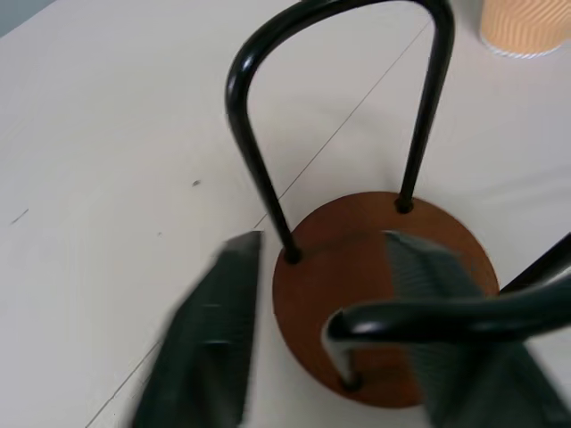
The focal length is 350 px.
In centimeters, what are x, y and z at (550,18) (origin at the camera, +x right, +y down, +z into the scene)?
(16.1, -12.1, 21.1)

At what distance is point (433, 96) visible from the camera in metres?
0.114

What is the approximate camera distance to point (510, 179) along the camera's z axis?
201 mm

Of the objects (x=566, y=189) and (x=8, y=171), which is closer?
(x=566, y=189)

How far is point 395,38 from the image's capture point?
0.903 feet

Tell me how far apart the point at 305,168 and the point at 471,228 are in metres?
0.107

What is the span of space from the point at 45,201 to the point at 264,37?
0.913 ft

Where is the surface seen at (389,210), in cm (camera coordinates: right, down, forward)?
(5.7, -0.3, 19.2)

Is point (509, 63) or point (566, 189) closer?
point (566, 189)

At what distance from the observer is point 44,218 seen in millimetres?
274

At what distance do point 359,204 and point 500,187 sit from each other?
8.2 centimetres

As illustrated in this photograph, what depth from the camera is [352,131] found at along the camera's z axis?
0.800 feet

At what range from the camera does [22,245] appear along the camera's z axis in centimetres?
26.7

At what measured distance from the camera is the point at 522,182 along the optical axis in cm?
19.9

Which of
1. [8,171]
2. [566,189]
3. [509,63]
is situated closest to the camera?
[566,189]

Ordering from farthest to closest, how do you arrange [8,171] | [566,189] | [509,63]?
[8,171]
[509,63]
[566,189]

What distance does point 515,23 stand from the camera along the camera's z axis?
22.1 centimetres

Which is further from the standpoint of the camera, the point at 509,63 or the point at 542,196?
the point at 509,63

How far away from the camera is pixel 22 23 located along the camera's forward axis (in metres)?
0.437

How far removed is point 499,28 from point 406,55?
61 millimetres

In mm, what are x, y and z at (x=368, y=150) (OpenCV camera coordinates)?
(55, -44, 233)

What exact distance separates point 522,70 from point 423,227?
0.482ft

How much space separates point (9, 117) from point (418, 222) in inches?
15.57
